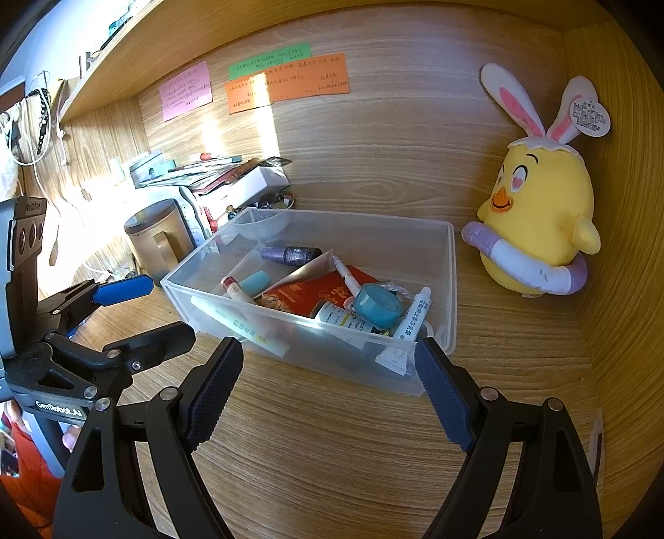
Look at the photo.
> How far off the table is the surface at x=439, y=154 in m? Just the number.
0.123
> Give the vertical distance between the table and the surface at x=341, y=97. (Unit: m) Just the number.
0.207
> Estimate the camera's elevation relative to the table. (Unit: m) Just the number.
0.197
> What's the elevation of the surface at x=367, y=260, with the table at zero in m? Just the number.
0.016
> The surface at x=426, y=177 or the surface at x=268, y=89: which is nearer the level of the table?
surface at x=426, y=177
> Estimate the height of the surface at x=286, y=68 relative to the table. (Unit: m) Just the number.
0.267
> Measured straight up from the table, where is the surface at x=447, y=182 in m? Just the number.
0.081
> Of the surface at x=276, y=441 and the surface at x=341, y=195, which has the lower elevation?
surface at x=276, y=441
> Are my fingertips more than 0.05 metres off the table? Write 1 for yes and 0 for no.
1.
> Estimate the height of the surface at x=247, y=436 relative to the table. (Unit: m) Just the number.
0.000
